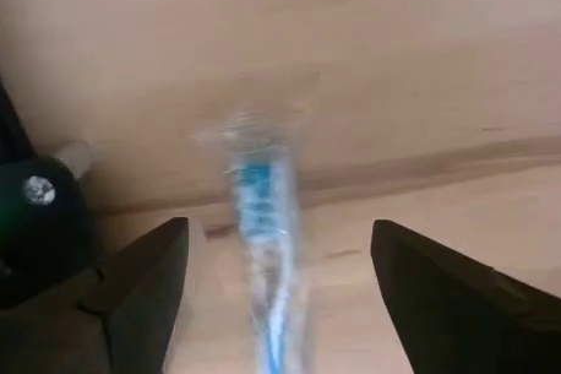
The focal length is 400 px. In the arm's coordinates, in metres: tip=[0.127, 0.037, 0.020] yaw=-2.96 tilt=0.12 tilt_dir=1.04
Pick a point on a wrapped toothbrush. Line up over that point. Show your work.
Wrapped toothbrush: pixel (260, 225)
Where the gripper would land: (287, 172)
Offset right in the image ≈ -0.009 m
Offset up in the image ≈ -0.022 m
Image right, in the arm's axes = (cos(yaw), sin(yaw)) = (cos(-2.96), sin(-2.96)) = (-0.984, -0.181)
Image up, in the arm's axes = (-sin(yaw), cos(yaw)) = (0.181, -0.984)
Move = offset right × image right + offset up × image up = -0.009 × (-0.984, -0.181) + (-0.022) × (0.181, -0.984) = (0.005, 0.023) m
Target = tip + move = (0.127, 0.037) + (0.005, 0.023) = (0.132, 0.060) m
Length of the move = √(0.005² + 0.023²) = 0.024 m
Already lined up (within 0.02 m)? 0.024 ≥ 0.02, so no
